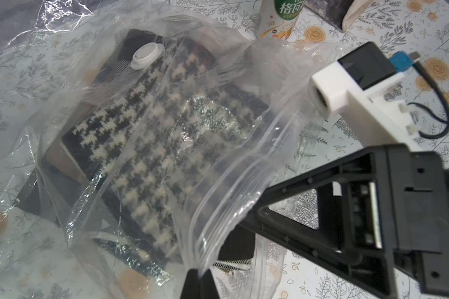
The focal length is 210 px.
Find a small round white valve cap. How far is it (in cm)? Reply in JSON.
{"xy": [147, 54], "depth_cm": 28.7}
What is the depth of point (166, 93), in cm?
26.1
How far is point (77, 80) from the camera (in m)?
0.382
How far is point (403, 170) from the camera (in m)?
0.108
